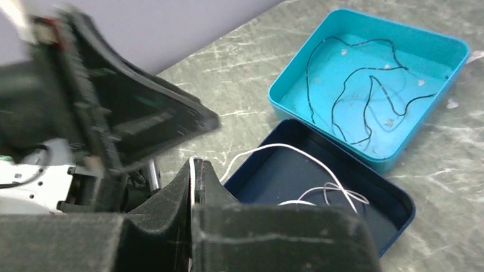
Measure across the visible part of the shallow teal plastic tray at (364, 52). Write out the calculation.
True size ~ 18.9 cm
Edges: (305, 43), (430, 112)
Size in pixels = sqrt((430 - 305)**2 + (112 - 43)**2) = 143 px
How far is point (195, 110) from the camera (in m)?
0.20
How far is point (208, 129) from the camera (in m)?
0.21
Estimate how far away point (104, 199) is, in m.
0.38
